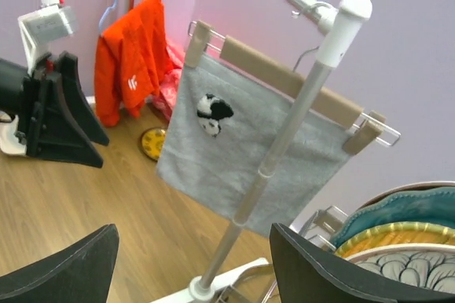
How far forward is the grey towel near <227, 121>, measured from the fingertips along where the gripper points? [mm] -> 275
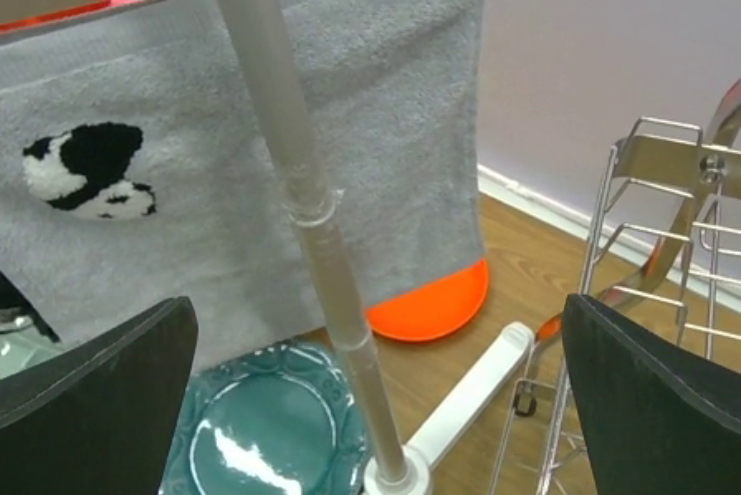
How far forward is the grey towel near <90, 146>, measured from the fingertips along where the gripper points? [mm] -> 110
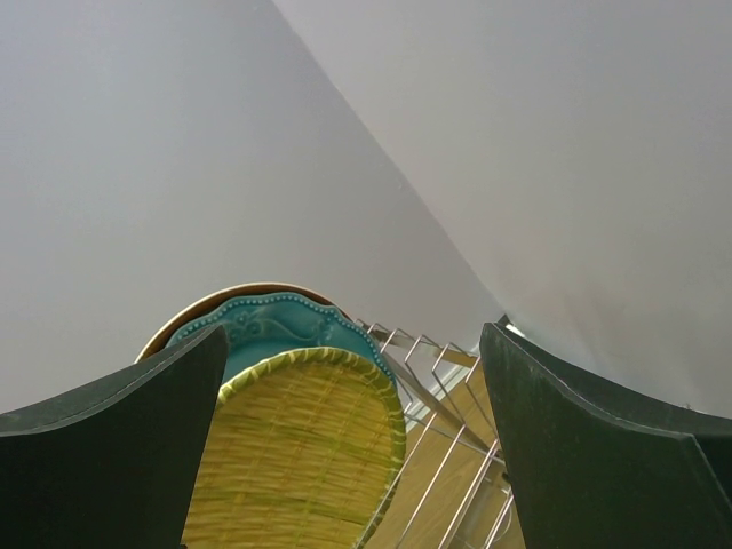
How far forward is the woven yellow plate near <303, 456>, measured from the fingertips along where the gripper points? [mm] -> 18
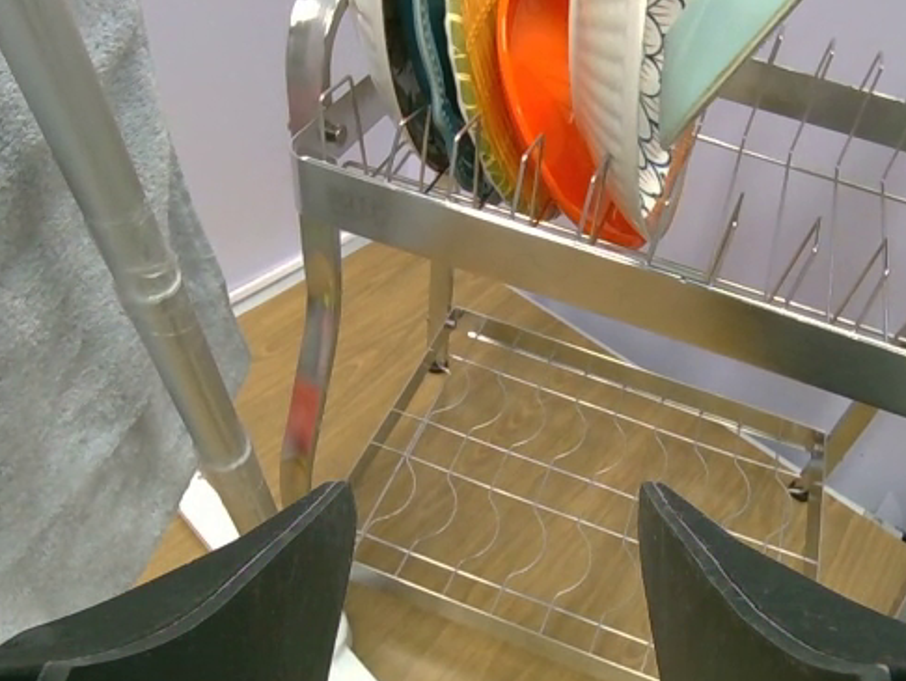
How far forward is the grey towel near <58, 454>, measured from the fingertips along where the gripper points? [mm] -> 84
